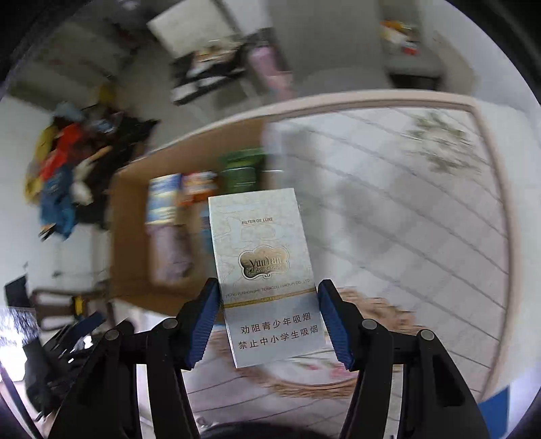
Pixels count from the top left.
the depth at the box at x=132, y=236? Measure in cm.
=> The estimated depth of the box at x=132, y=236 from the camera is 36.1 centimeters.
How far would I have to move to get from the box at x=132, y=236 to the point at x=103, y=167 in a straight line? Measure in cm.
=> The distance separating the box at x=132, y=236 and the point at x=103, y=167 is roughly 141.9 centimeters.
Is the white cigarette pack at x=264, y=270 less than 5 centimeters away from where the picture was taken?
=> no
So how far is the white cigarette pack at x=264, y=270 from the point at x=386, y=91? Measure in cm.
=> distance from the white cigarette pack at x=264, y=270 to the point at x=386, y=91 is roughly 41.3 centimeters
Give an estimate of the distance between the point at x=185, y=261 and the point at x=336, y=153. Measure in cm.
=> The direct distance between the point at x=185, y=261 and the point at x=336, y=153 works out to 31.8 centimeters.
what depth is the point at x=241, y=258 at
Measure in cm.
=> The distance between the lens and the point at x=241, y=258 is 11.8 centimeters.
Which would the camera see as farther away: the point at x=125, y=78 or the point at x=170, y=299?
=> Looking at the point at x=125, y=78 and the point at x=170, y=299, the one further back is the point at x=125, y=78.
